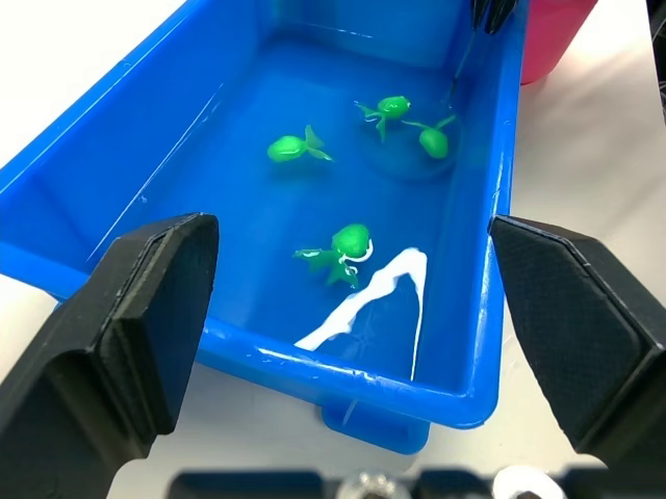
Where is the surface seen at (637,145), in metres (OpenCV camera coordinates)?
(0.237, -0.077, 0.305)

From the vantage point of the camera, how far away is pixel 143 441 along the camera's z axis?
6.4cm

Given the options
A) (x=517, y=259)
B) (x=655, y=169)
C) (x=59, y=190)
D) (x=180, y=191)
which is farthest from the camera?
(x=655, y=169)

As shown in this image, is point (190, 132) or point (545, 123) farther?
point (545, 123)

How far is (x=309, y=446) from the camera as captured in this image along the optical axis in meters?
0.174

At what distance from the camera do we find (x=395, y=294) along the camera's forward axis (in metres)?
0.208

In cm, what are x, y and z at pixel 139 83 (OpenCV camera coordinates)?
(-9.4, -8.0, 19.9)

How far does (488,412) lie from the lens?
0.383 feet

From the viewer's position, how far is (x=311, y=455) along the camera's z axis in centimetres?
17.3

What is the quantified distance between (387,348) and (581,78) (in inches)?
12.07

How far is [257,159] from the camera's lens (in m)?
0.252

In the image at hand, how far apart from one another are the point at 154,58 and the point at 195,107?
0.044 m

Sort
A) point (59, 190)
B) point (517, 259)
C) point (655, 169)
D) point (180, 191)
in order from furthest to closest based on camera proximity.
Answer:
1. point (655, 169)
2. point (180, 191)
3. point (59, 190)
4. point (517, 259)

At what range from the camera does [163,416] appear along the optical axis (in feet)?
0.217

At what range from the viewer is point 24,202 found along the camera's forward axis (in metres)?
0.154

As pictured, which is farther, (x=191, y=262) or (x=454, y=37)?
(x=454, y=37)

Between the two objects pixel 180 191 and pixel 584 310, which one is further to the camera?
pixel 180 191

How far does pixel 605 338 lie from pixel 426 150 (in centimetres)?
21.3

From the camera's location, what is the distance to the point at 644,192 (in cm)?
27.9

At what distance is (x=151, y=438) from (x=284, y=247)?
0.157m

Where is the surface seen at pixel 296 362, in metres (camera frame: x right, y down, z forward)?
(-0.010, 0.036, 0.122)

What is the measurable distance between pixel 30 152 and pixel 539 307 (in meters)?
0.185

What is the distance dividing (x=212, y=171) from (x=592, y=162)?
0.882 ft
